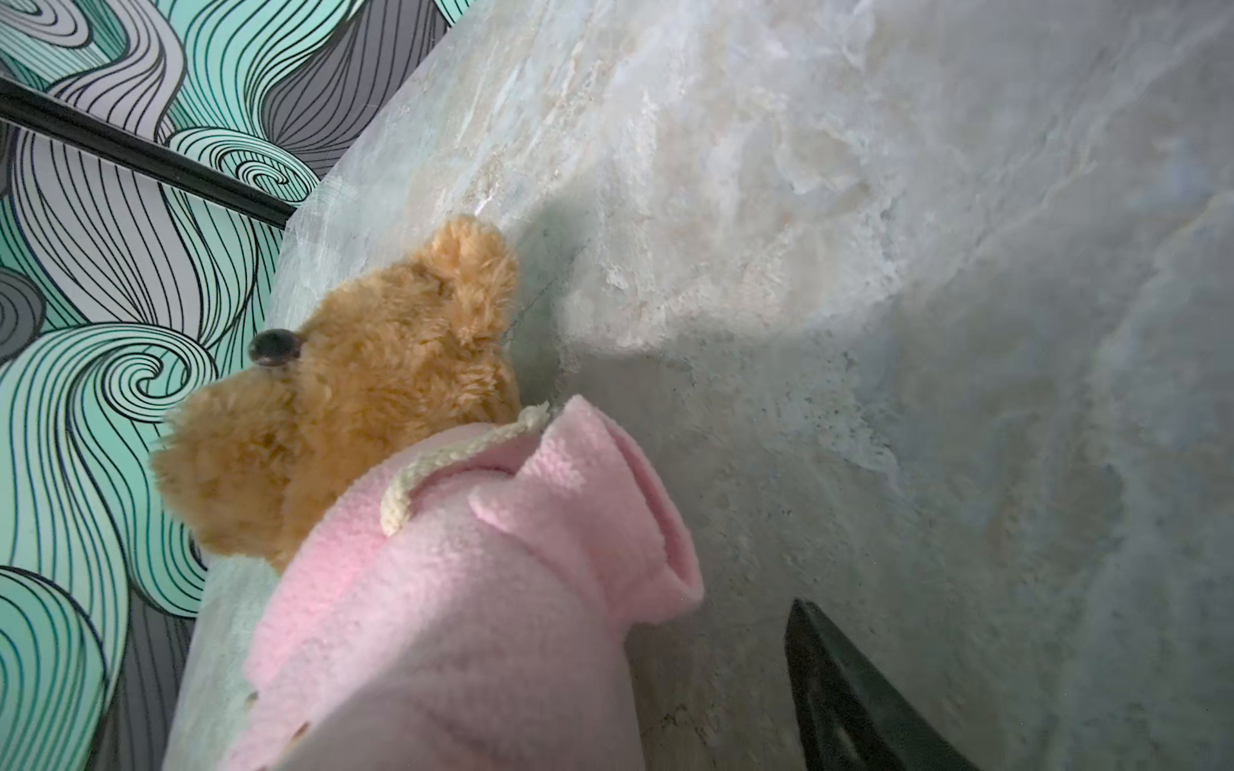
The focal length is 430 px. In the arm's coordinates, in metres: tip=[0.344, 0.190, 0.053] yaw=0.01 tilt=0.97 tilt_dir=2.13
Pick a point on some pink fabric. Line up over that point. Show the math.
Pink fabric: pixel (434, 635)
Where the gripper would land: (730, 597)
Offset right in the picture ≈ -0.017 m
Offset up in the picture ≈ 0.002 m
Picture right, in the arm's axes = (cos(yaw), sin(yaw)) = (cos(0.01), sin(0.01)) = (1.000, 0.010)
Picture up, in the arm's axes = (-sin(yaw), cos(yaw)) = (-0.010, 1.000)
Move = offset right × picture right + offset up × picture up = -0.017 × (1.000, 0.010) + 0.002 × (-0.010, 1.000) = (-0.017, 0.002) m
Goal = tip + move = (0.344, 0.190) + (-0.017, 0.002) = (0.327, 0.192) m
Length of the move = √((-0.017)² + 0.002²) = 0.017 m
Lined up before moving (within 0.02 m)? 0.017 < 0.02, so yes
